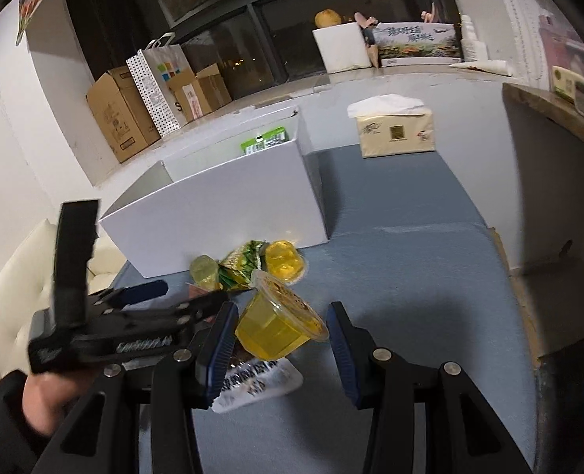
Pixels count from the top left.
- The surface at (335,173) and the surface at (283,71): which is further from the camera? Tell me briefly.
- the surface at (283,71)
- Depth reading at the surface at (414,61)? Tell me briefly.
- Somewhere near 56.0 cm.
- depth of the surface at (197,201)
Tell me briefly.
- 23.3 cm or so.
